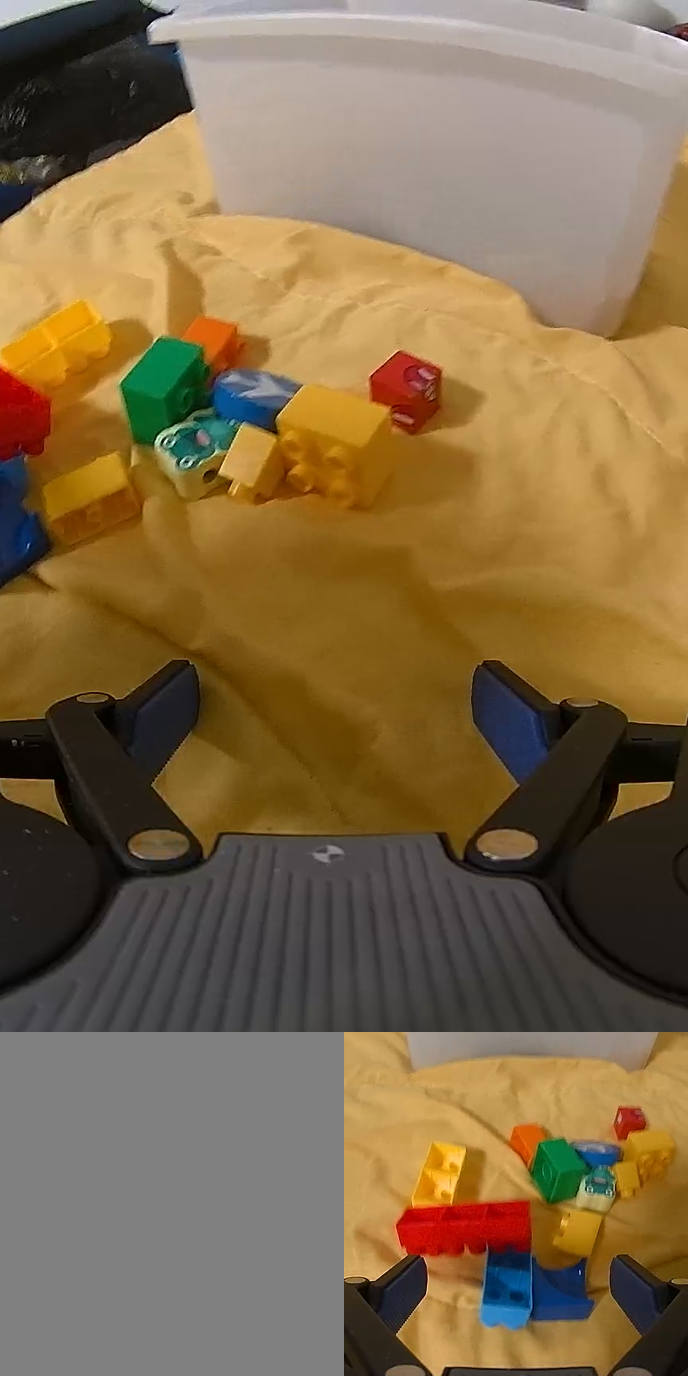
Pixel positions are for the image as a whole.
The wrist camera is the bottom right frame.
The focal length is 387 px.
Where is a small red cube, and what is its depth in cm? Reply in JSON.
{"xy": [630, 1123], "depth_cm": 28.6}
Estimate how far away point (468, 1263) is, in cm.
21.1
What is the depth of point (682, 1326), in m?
0.074
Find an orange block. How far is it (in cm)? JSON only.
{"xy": [527, 1138], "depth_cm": 26.7}
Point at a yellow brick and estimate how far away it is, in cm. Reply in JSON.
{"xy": [441, 1172], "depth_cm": 23.2}
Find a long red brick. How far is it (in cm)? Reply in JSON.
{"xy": [467, 1231], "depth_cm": 19.5}
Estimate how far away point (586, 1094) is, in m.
0.325
